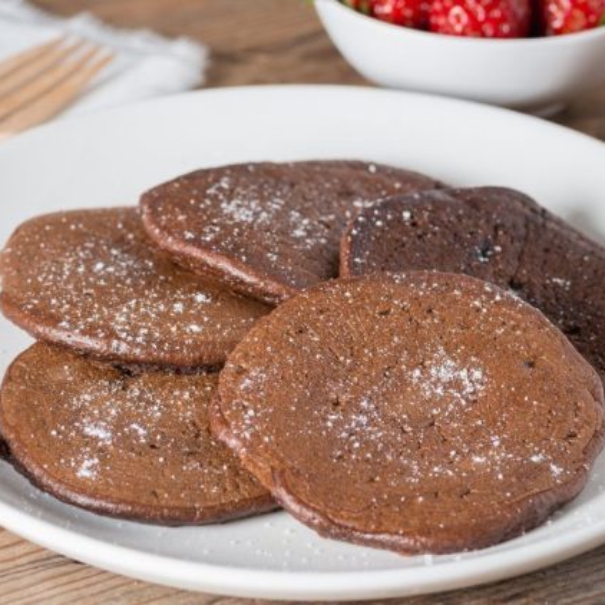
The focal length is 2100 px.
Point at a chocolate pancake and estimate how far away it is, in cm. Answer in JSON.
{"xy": [412, 410], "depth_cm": 55.4}
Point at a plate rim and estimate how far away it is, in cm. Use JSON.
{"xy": [294, 579], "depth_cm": 51.2}
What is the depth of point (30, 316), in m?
0.602
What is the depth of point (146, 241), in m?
0.648
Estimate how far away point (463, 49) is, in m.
0.727
